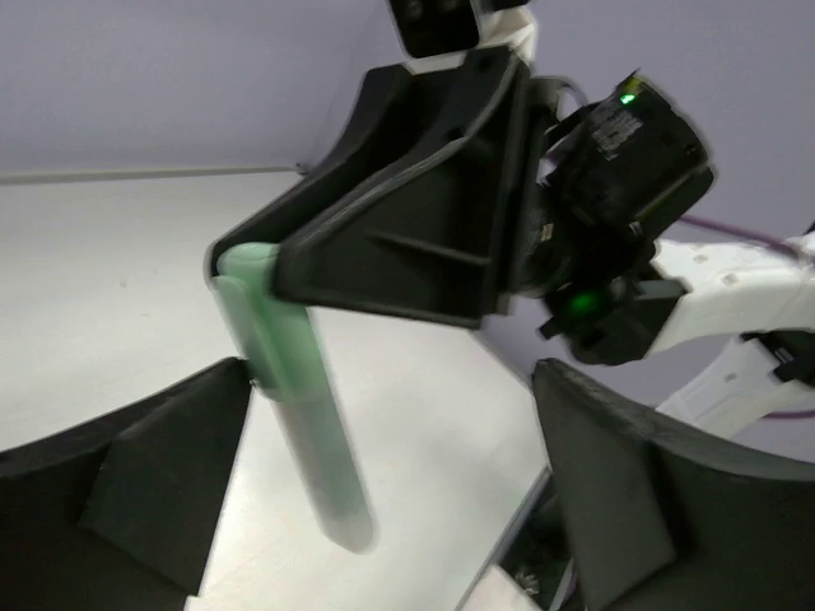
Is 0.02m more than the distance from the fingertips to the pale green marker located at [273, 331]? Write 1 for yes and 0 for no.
0
